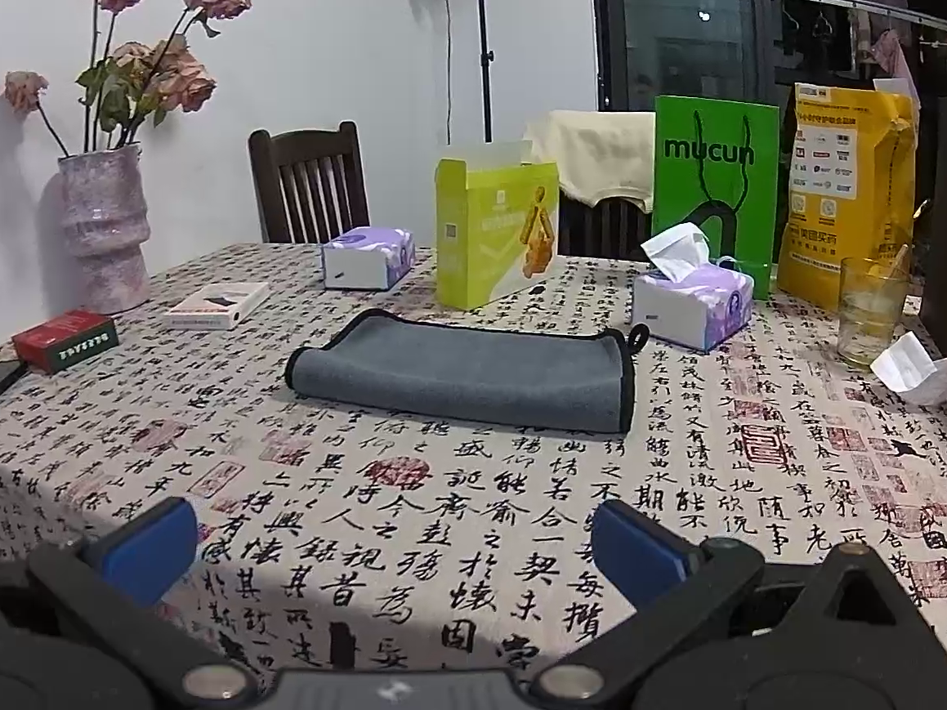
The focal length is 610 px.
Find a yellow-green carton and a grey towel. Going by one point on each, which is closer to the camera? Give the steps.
Yellow-green carton: at (497, 200), depth ≈ 71.0 cm
Grey towel: at (483, 355), depth ≈ 57.3 cm
Comparison: 57.3 < 71.0
Closer: grey towel
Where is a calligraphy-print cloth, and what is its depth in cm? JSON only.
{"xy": [355, 536], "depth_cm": 35.7}
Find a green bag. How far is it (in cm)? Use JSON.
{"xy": [714, 149], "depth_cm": 68.2}
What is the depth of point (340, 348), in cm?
60.6
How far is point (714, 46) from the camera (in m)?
1.841
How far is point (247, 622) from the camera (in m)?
0.348
